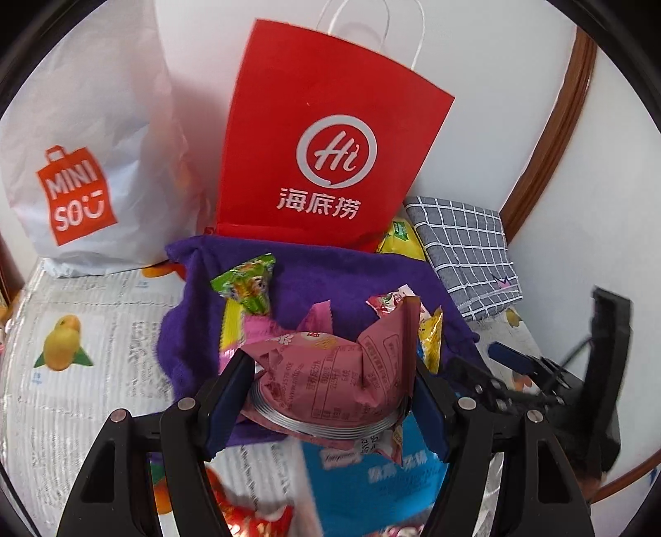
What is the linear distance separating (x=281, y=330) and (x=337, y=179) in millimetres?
171

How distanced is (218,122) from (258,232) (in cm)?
17.1

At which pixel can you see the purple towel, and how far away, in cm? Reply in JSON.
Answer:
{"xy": [314, 272], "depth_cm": 31.9}

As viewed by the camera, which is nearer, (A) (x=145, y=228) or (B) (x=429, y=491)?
(B) (x=429, y=491)

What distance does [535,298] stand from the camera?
0.52m

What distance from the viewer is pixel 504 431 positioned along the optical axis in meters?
0.06

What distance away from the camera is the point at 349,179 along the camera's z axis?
26.0 centimetres

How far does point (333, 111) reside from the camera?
196 millimetres

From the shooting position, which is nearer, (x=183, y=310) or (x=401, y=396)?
(x=401, y=396)

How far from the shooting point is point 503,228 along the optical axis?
0.58 meters

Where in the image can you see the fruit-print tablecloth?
(62, 371)

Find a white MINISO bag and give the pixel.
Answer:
(82,136)

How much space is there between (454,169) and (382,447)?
1.705 feet

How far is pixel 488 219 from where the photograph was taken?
0.49 m

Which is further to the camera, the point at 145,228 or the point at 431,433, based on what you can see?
the point at 145,228

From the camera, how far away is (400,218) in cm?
42.0

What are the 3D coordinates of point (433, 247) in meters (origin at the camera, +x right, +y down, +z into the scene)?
(0.169, -0.062, 0.371)

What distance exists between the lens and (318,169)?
24.3 centimetres

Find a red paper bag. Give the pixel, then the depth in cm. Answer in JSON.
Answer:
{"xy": [326, 136], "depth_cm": 21.5}

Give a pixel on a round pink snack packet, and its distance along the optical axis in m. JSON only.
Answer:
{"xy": [330, 376], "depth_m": 0.090}

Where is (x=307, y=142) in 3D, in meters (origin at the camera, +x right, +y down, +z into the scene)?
(-0.018, -0.139, 0.216)

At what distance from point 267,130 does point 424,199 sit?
31.5 cm
